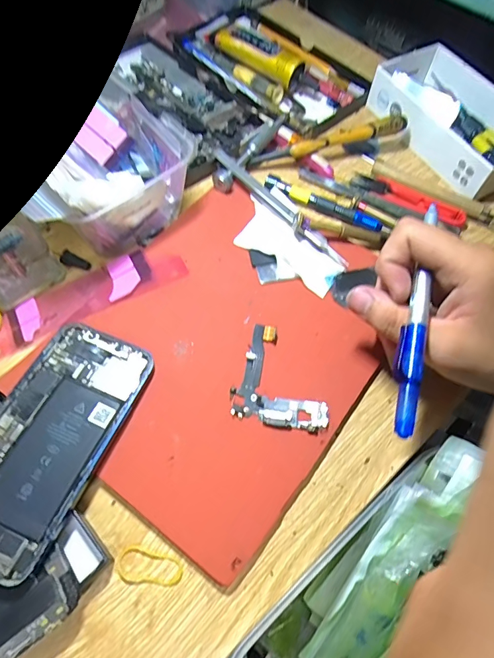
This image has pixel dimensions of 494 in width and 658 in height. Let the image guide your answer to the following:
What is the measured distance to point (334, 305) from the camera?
1.037 feet

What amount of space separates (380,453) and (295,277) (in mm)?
138

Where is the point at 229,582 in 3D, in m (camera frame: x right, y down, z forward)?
(-0.010, 0.140, 0.232)

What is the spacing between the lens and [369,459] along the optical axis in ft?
0.888

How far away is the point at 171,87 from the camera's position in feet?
1.428

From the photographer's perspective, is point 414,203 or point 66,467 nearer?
point 66,467

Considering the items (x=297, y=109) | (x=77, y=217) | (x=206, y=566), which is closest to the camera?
(x=206, y=566)

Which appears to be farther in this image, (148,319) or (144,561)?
(148,319)

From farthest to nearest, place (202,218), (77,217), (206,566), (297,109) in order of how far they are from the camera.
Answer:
(297,109) → (202,218) → (77,217) → (206,566)

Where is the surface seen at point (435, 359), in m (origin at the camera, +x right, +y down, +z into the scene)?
(0.110, 0.018, 0.244)

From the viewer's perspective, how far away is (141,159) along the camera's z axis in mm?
342

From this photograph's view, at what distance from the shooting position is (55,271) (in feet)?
1.058

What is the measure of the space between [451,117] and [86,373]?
42.4 cm

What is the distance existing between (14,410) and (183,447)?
0.105m

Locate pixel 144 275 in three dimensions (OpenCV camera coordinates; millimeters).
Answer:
(-78, -40, 317)

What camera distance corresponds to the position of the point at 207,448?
0.264 meters

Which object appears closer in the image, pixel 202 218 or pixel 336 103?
pixel 202 218

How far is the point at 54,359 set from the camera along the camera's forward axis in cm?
27.7

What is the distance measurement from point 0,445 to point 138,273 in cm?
14.5

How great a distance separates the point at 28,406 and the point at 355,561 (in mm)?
229

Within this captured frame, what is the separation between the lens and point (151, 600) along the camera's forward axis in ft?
0.760

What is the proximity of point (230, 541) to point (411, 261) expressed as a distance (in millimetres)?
193

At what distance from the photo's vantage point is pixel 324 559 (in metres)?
0.246
